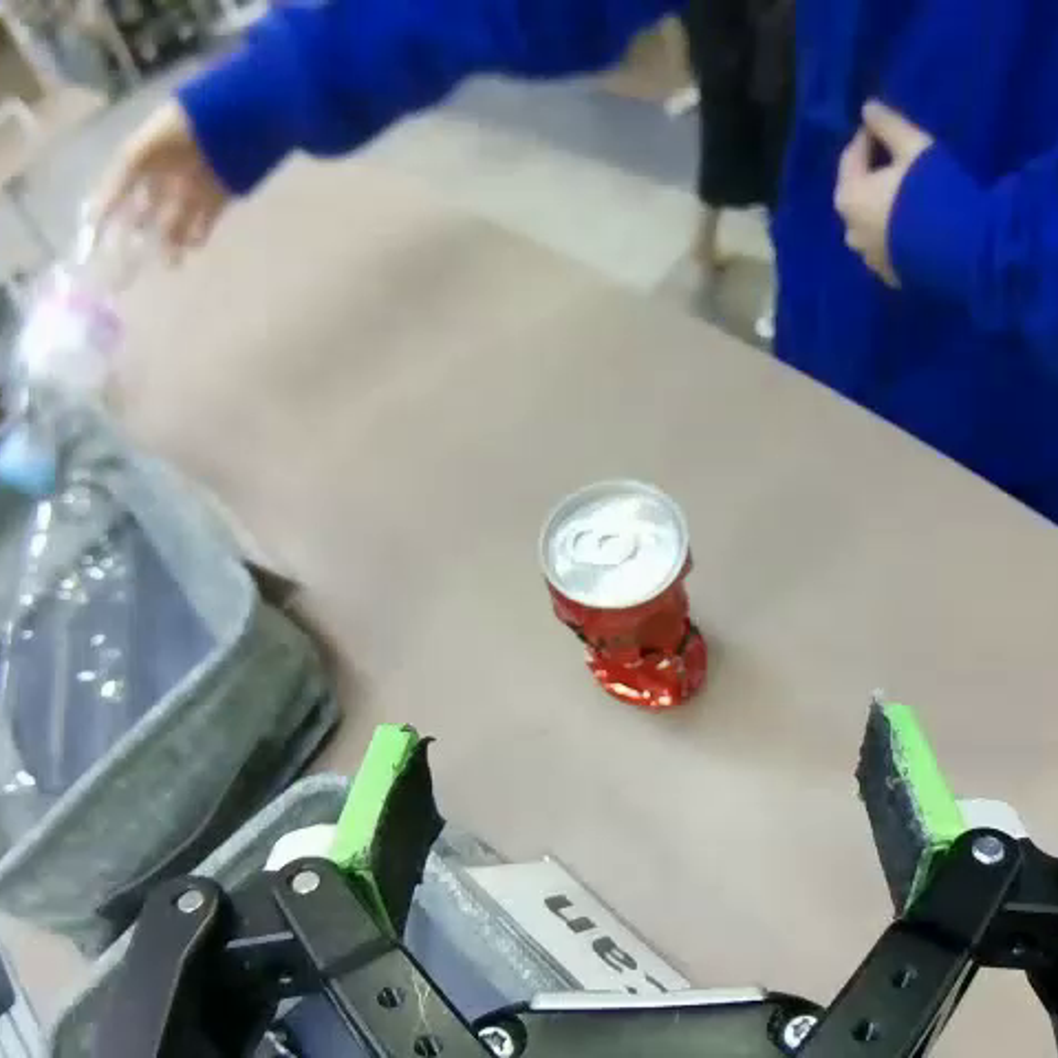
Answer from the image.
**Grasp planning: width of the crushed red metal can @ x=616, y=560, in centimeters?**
4.6 centimeters

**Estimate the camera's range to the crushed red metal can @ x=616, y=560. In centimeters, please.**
27.8 centimeters

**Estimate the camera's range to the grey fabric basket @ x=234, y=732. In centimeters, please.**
32.7 centimeters

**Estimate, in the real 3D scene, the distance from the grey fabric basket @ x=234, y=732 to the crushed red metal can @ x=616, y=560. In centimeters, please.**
19.5 centimeters

